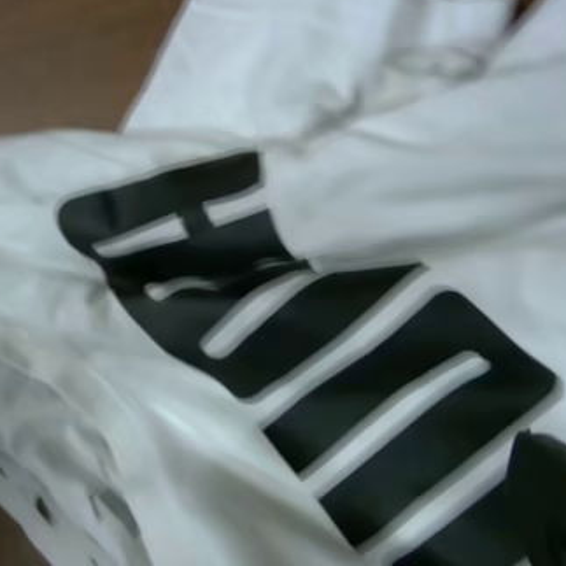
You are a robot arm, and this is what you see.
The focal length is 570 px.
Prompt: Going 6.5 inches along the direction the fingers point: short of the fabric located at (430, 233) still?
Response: No

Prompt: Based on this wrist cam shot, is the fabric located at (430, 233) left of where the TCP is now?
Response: No

